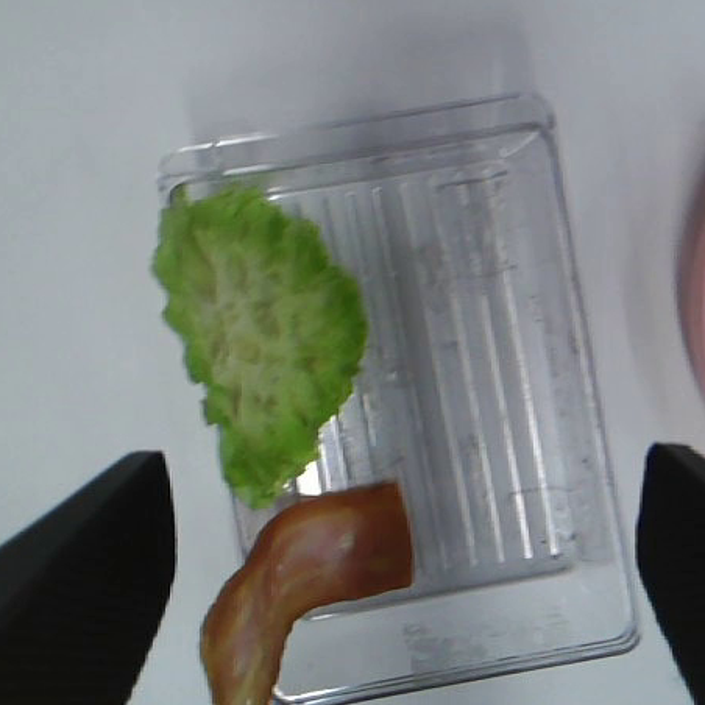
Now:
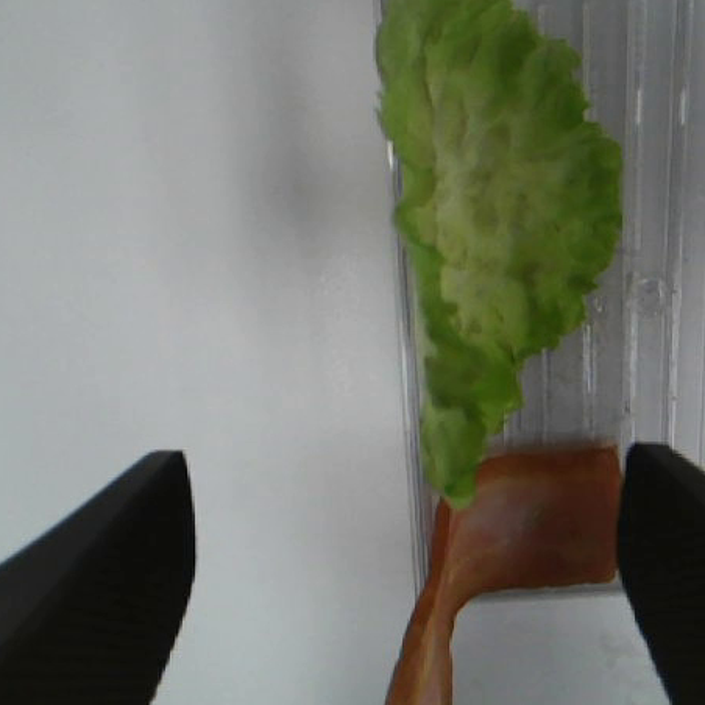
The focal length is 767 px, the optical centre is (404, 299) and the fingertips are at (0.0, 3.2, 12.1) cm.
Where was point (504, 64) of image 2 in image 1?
[271, 237]
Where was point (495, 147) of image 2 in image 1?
[271, 286]
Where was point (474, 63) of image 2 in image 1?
[247, 238]
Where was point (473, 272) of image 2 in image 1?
[266, 365]
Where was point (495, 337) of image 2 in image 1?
[290, 409]
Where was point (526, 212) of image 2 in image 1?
[300, 325]
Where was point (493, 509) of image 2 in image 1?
[317, 539]
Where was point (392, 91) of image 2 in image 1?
[160, 254]
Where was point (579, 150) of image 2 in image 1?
[329, 284]
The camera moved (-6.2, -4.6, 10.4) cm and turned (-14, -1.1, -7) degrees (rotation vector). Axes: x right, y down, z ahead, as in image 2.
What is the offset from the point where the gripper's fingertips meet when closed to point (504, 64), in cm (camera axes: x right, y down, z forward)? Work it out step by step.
In image 1: (271, 237)
Lens distortion: small
Without the rotation = (271, 237) rotated by (14, 1.1, 7) degrees = (300, 25)
Shift in x = 300 − 504 = -204 px
Pixels from centre = 300 − 404 = -104 px
Depth = (focal length × move right − pixels from centre × move ahead) / shift = (767 × (-6.2) − (-104) × 10.4) / (-204) = (-4755.4 − (-1081.6)) / (-204) = -3673.8 / (-204) = 18.0 cm
Right of the camera = (x − centre x) × depth / focal length = (504 − 404) × 18.0 / 767 = 2.3 cm
Down from the camera = (y − centre y) × depth / focal length = (64 − 299) × 18.0 / 767 = -5.5 cm
Offset = (right, down, depth) − fingertips = (2.3, -5.5, 18.0) − (0.0, 3.2, 12.1) = (2.3, -8.7, 5.9) cm
Would closing now pinch that exact spot? no
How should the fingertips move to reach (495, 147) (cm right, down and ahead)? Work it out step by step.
In image 1: (271, 286)
Lens distortion: small
Without the rotation = (271, 286) rotated by (14, 1.1, 7) degrees = (296, 79)
Shift in x = 296 − 495 = -199 px
Pixels from centre = 296 − 404 = -108 px
Depth = (focal length × move right − pixels from centre × move ahead) / shift = (767 × (-6.2) − (-108) × 10.4) / (-199) = (-4755.4 − (-1123.2)) / (-199) = -3632.2 / (-199) = 18.3 cm
Right of the camera = (x − centre x) × depth / focal length = (495 − 404) × 18.3 / 767 = 2.2 cm
Down from the camera = (y − centre y) × depth / focal length = (147 − 299) × 18.3 / 767 = -3.6 cm
Offset = (right, down, depth) − fingertips = (2.2, -3.6, 18.3) − (0.0, 3.2, 12.1) = (2.2, -6.8, 6.2) cm
Would closing now pinch that exact spot? no
